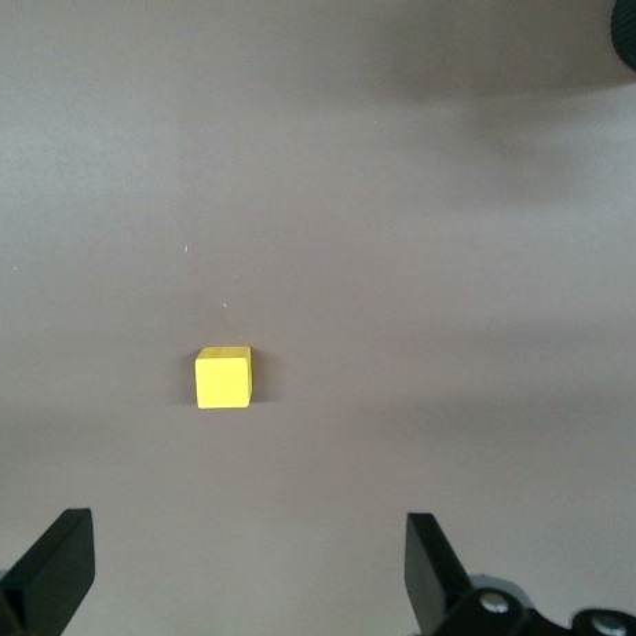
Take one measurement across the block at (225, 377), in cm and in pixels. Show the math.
True size ~ 5.5 cm
Edge pixels: (194, 377), (252, 377)
Apparent size = 252 - 194 = 58 px
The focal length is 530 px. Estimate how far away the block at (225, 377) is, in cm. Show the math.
Depth = focal length * true size / apparent size = 530 * 5.5 / 58 = 50.3 cm
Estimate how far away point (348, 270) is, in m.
0.53
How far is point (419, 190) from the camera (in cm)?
51.6
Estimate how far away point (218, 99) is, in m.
0.50
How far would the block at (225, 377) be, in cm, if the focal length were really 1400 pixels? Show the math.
Depth = focal length * true size / apparent size = 1400 * 5.5 / 58 = 132.8 cm
